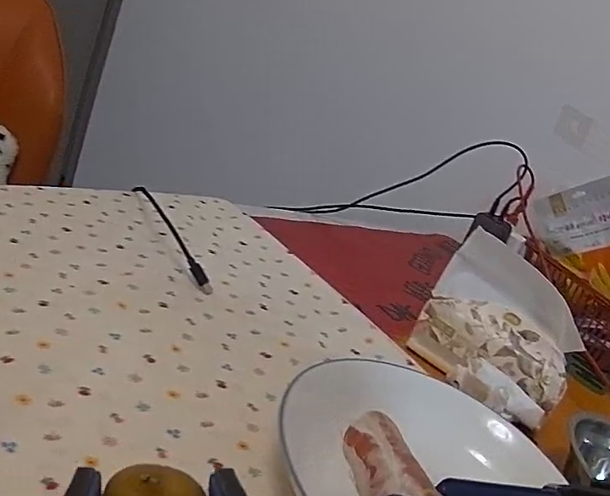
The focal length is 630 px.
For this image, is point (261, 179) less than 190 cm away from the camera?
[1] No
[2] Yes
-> 2
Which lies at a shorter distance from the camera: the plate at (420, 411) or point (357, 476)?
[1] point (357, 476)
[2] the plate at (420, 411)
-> 1
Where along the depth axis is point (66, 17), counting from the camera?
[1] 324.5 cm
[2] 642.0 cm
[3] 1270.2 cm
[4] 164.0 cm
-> 4
